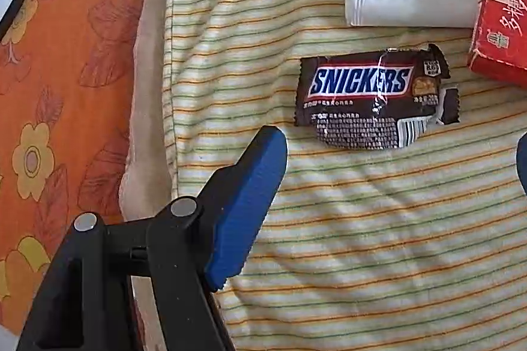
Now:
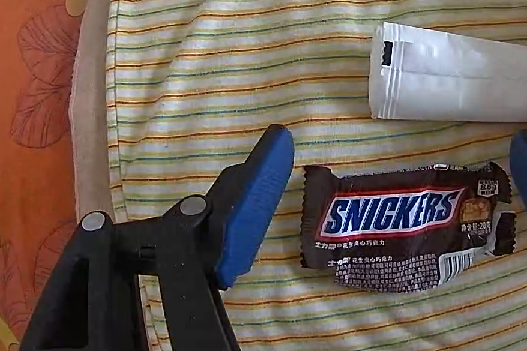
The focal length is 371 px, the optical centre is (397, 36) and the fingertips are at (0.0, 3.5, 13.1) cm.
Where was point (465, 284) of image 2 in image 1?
[422, 150]
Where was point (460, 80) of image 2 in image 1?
out of view
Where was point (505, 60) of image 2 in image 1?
out of view
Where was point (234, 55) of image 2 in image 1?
[257, 0]
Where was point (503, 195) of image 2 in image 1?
[444, 74]
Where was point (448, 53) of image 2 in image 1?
out of view
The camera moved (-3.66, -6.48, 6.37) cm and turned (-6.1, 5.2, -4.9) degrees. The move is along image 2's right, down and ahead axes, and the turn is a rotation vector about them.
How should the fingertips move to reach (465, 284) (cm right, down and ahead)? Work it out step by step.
Same point in image 1: (422, 150)
Lens distortion: too large to triangulate
Estimated depth ≈ 12.7 cm
Right of the camera ≈ 2.8 cm
Down from the camera ≈ 10.3 cm
From the fingertips = (right, down, depth) - fingertips = (2.8, 10.3, 12.7) - (0.0, 3.5, 13.1) = (2.8, 6.8, -0.4) cm
Between the fingers? no
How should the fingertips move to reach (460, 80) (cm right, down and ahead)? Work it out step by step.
Same point in image 1: out of view, so can't triangulate
Estimated depth ≈ 15.1 cm
Right of the camera = (x - centre x) * depth / focal length = (460 - 397) * 15.1 / 371 = 2.6 cm
Down from the camera = (y - centre y) * depth / focal length = (80 - 36) * 15.1 / 371 = 1.8 cm
From the fingertips = (right, down, depth) - fingertips = (2.6, 1.8, 15.1) - (0.0, 3.5, 13.1) = (2.6, -1.7, 2.0) cm
Between the fingers? no
